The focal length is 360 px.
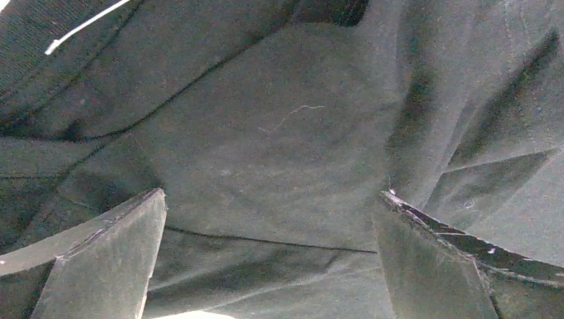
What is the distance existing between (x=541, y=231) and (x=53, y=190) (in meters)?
0.30

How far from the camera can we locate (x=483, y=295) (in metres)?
0.07

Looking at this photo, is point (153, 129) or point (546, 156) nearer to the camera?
point (153, 129)

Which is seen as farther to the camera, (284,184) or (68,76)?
(284,184)

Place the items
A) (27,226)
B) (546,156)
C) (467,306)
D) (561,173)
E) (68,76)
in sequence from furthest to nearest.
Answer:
(561,173) → (546,156) → (27,226) → (68,76) → (467,306)

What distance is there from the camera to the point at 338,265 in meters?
0.22

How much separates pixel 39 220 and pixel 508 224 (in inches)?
10.67

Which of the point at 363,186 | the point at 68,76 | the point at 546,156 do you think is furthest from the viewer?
the point at 546,156

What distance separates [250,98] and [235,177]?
3.9 cm

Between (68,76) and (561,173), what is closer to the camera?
(68,76)

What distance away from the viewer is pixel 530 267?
0.08 meters

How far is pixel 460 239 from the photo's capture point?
0.10m

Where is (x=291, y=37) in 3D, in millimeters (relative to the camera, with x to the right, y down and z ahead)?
(3, -45, 131)

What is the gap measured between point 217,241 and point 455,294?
0.405 ft

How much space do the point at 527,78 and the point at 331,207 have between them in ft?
0.37

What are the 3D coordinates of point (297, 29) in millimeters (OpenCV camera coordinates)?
(5, -47, 130)

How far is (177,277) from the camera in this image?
0.610 ft

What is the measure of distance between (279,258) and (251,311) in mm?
53

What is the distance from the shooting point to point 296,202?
0.18 m

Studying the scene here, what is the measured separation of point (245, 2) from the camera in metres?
0.12

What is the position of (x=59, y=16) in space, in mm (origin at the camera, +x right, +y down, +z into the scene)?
(-69, -45, 106)

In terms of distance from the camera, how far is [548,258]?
29.2cm

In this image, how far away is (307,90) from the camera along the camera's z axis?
146 mm
